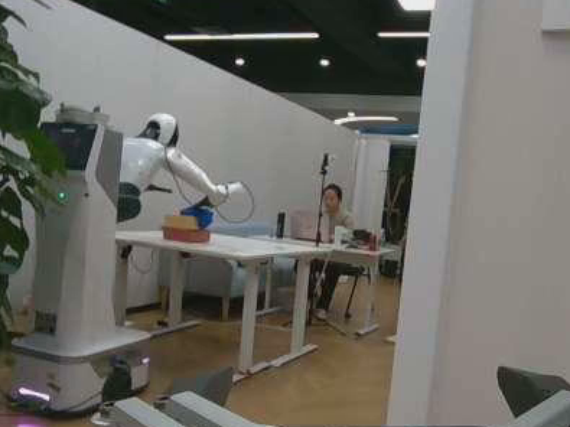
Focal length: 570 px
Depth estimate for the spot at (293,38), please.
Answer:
roughly 6.78 m
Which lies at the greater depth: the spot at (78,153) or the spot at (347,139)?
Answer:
the spot at (347,139)
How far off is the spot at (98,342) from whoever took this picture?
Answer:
roughly 2.60 m
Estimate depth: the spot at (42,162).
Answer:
roughly 2.21 m
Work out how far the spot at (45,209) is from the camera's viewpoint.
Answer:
roughly 2.50 m
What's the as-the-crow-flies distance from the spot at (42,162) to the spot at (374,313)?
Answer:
roughly 3.73 m
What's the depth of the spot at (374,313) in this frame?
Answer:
roughly 5.31 m
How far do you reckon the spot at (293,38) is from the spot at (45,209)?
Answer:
roughly 4.87 m
